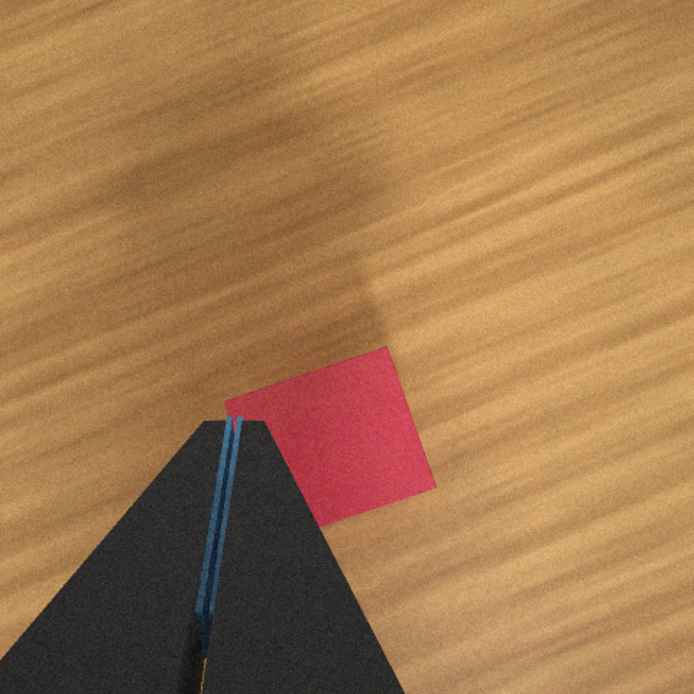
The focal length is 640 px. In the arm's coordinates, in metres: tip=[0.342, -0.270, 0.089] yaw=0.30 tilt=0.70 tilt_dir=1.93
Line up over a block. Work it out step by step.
Block: at (343, 435)
Spot straight below the gripper: (281, 428)
Gap right in the image ≈ 0.015 m
Gap up in the image ≈ -0.003 m
Image right, in the arm's axes = (cos(yaw), sin(yaw)) = (cos(0.30), sin(0.30)) = (0.955, 0.296)
Image up, in the arm's axes = (-sin(yaw), cos(yaw)) = (-0.296, 0.955)
Move = gap right × image right + gap up × image up = 0.015 × (0.955, 0.296) + (-0.003) × (-0.296, 0.955) = (0.015, 0.002) m
Goal = tip + move = (0.342, -0.270) + (0.015, 0.002) = (0.357, -0.268) m
Length of the move = √(0.015² + 0.002²) = 0.015 m
Lined up before the move (within 0.02 m)? 0.015 < 0.02, so yes
